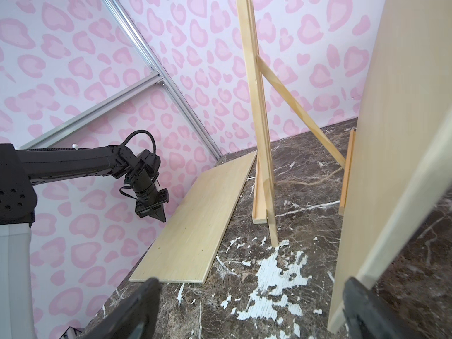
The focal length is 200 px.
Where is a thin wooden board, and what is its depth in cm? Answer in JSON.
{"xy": [178, 259], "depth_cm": 48.9}
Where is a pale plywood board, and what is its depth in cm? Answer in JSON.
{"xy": [449, 97], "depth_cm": 5.0}
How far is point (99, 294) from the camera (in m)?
0.602
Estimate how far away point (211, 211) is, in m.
0.575
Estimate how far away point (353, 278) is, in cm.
9.1
